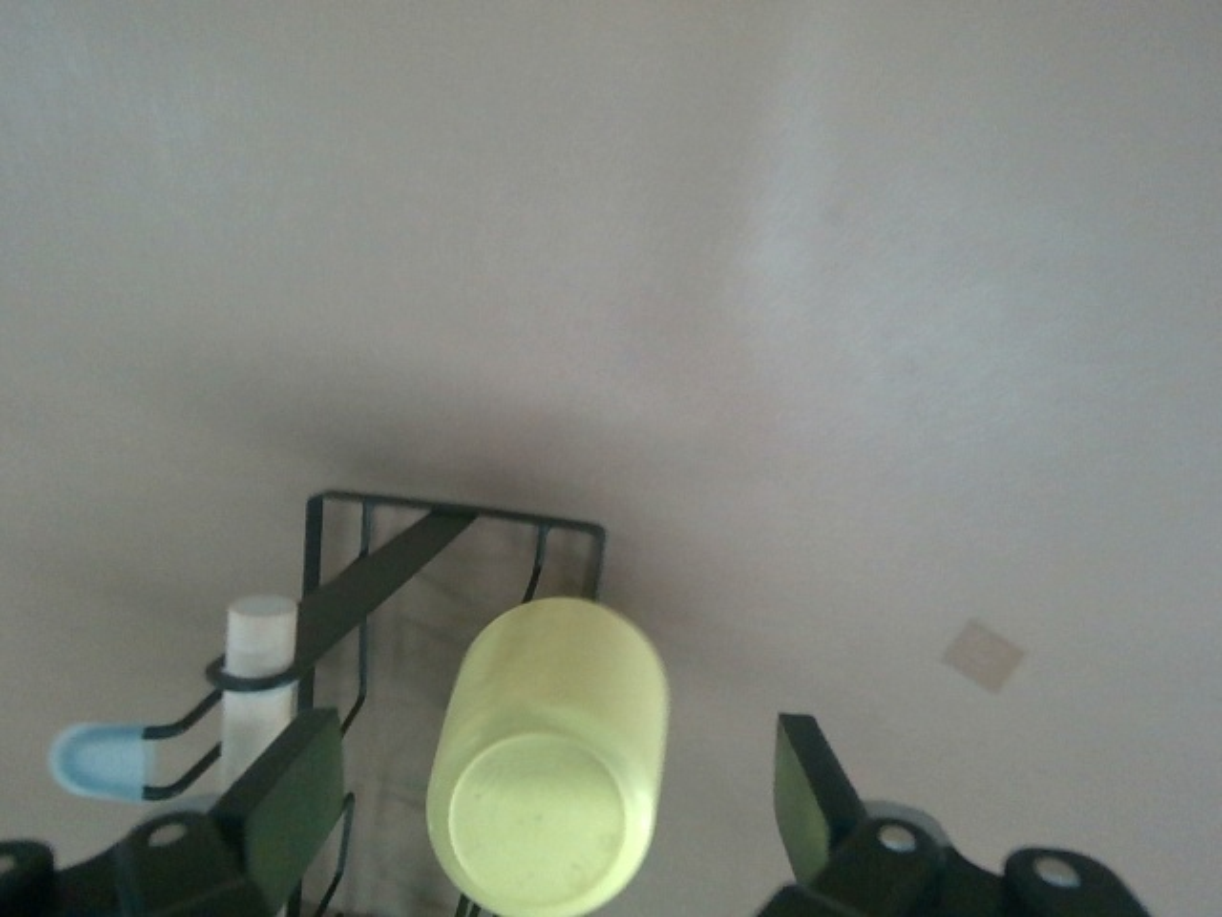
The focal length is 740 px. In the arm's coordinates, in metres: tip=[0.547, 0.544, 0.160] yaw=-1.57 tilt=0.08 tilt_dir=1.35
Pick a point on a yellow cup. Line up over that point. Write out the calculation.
Yellow cup: pixel (550, 755)
Where the gripper would land: (599, 623)
Error right in the picture ≈ -0.007 m
Error up in the picture ≈ -0.017 m
Picture right, in the arm's axes = (cos(yaw), sin(yaw)) = (cos(-1.57), sin(-1.57)) = (0.001, -1.000)
Picture up, in the arm's axes = (-sin(yaw), cos(yaw)) = (1.000, 0.001)
Move = error right × picture right + error up × picture up = -0.007 × (0.001, -1.000) + (-0.017) × (1.000, 0.001) = (-0.017, 0.007) m
Goal = tip + move = (0.547, 0.544) + (-0.017, 0.007) = (0.530, 0.551) m
Distance to move = √((-0.017)² + 0.007²) = 0.018 m
Lined up to begin with (within 0.02 m)? 0.018 < 0.02, so yes
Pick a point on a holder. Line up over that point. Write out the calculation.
Holder: pixel (411, 554)
Where the gripper would land: (599, 623)
Error right in the picture ≈ -0.074 m
Error up in the picture ≈ 0.014 m
Picture right, in the arm's axes = (cos(yaw), sin(yaw)) = (cos(-1.57), sin(-1.57)) = (0.001, -1.000)
Picture up, in the arm's axes = (-sin(yaw), cos(yaw)) = (1.000, 0.001)
Move = error right × picture right + error up × picture up = -0.074 × (0.001, -1.000) + 0.014 × (1.000, 0.001) = (0.014, 0.074) m
Goal = tip + move = (0.547, 0.544) + (0.014, 0.074) = (0.561, 0.618) m
Distance to move = √(0.014² + 0.074²) = 0.075 m
Lined up to begin with (within 0.02 m)? 0.075 ≥ 0.02, so no
